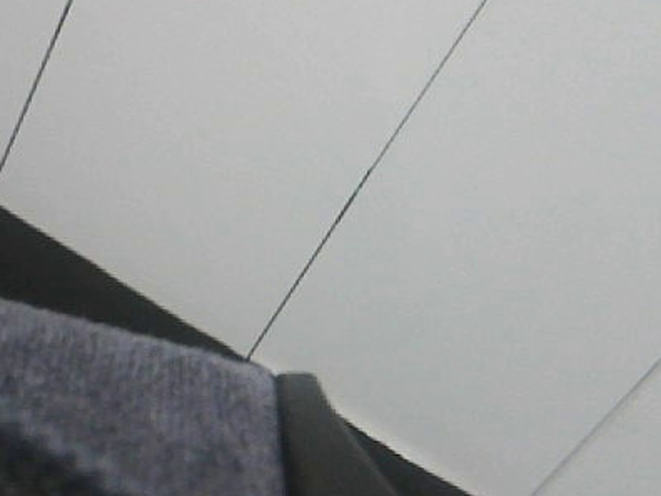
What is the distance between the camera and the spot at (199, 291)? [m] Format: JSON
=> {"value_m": 1.038}
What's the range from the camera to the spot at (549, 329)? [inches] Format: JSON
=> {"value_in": 38.4}
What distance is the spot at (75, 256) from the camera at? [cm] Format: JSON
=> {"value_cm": 106.3}
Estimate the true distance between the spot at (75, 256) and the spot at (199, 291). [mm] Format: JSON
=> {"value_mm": 173}
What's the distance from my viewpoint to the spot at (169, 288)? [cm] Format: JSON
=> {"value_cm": 104.5}
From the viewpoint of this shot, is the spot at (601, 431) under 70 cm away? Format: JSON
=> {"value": false}
